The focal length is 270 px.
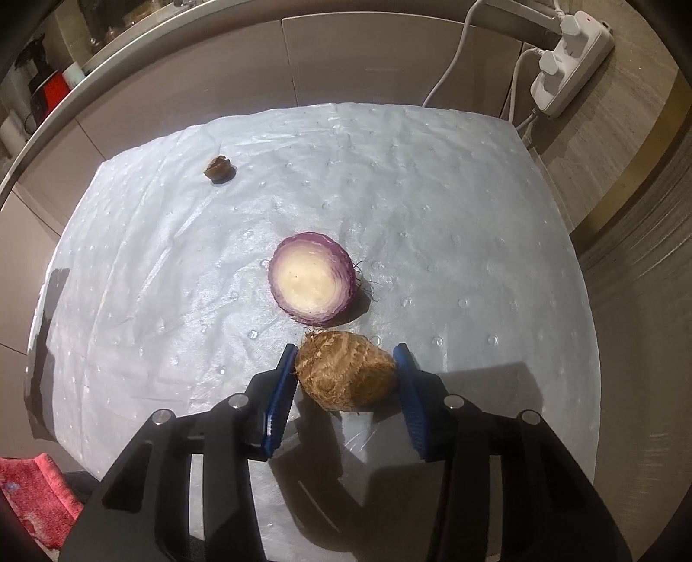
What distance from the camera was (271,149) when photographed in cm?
20.5

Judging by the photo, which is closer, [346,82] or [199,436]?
[199,436]

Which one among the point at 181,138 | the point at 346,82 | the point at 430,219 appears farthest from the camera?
the point at 346,82

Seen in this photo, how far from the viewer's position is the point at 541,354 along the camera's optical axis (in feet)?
0.412

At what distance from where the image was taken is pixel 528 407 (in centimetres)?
11.4

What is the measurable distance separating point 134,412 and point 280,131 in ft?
0.858

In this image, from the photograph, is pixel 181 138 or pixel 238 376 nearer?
pixel 238 376

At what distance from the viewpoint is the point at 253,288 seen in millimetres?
153

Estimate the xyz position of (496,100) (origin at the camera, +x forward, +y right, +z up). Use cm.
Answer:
(25.9, 21.0, 25.5)

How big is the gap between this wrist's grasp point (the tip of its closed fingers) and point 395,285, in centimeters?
4.9

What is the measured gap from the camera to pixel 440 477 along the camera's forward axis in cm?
10.5

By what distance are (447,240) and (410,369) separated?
96 millimetres

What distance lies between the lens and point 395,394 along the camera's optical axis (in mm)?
124

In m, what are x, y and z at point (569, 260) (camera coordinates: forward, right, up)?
(0.149, 0.171, 0.019)

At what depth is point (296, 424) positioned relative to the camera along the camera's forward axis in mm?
121

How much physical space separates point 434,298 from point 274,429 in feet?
0.356

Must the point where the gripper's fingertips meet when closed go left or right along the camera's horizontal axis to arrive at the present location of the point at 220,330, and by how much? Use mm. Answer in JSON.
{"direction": "left", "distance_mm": 75}

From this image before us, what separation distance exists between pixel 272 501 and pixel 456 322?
0.142m

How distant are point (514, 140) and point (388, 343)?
246 millimetres

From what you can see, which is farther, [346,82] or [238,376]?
[346,82]

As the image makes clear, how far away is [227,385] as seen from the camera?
13.0cm

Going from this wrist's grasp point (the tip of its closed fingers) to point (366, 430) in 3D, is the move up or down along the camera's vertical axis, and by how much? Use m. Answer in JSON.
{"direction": "down", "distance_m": 0.036}

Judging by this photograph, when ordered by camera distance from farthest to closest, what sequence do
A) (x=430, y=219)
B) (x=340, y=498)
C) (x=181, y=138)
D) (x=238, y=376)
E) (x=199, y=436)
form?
(x=181, y=138) > (x=430, y=219) > (x=238, y=376) > (x=340, y=498) > (x=199, y=436)

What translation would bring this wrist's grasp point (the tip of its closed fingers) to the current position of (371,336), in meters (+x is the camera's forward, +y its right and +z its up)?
(0.009, 0.013, 0.009)

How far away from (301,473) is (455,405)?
0.090 metres

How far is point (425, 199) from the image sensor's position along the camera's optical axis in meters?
0.173

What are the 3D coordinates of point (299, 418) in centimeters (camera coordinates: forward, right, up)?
(12.3, -2.4, -6.9)
